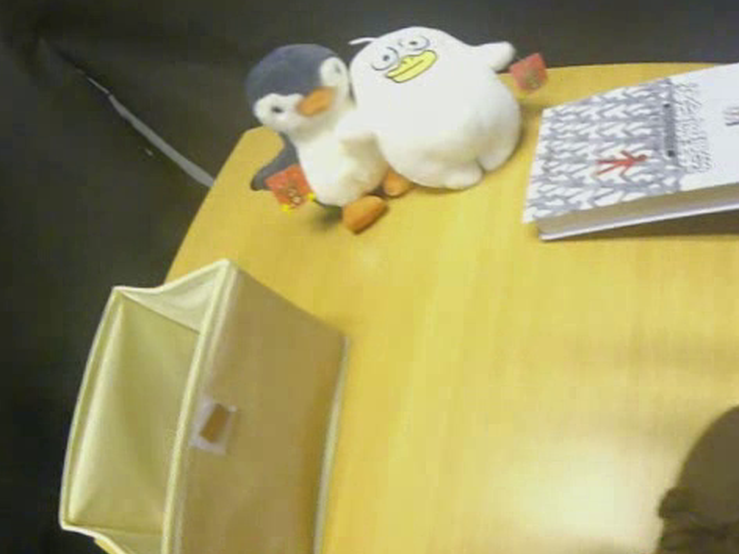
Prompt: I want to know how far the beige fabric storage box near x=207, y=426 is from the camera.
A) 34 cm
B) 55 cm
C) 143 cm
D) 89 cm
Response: A) 34 cm

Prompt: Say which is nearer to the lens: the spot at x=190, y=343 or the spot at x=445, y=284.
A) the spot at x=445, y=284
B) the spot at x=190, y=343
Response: A) the spot at x=445, y=284

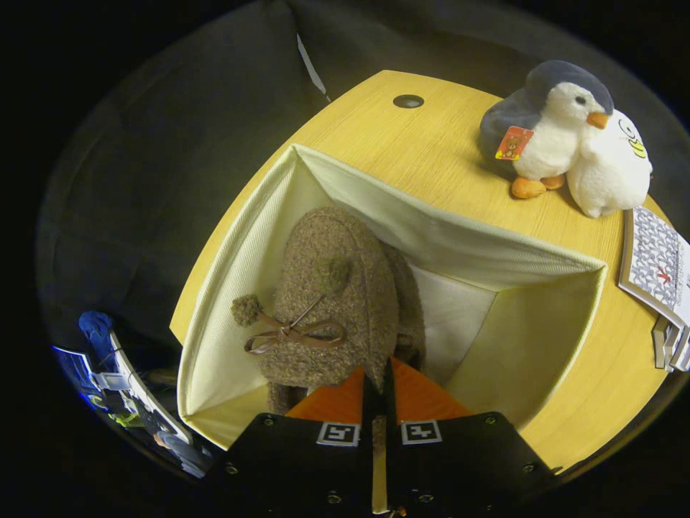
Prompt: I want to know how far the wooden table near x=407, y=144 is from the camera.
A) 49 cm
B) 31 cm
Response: B) 31 cm

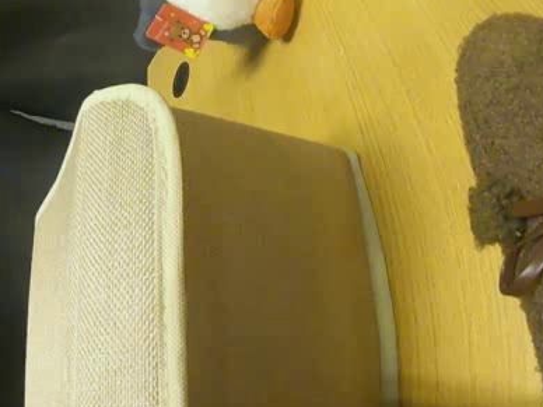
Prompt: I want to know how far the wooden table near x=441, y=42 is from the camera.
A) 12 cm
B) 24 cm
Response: B) 24 cm

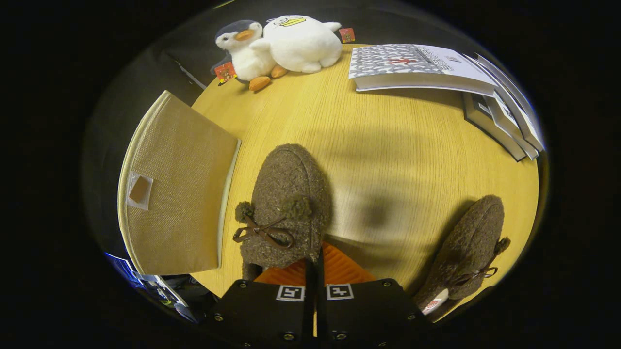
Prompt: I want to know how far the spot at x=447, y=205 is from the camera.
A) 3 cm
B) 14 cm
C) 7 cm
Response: B) 14 cm

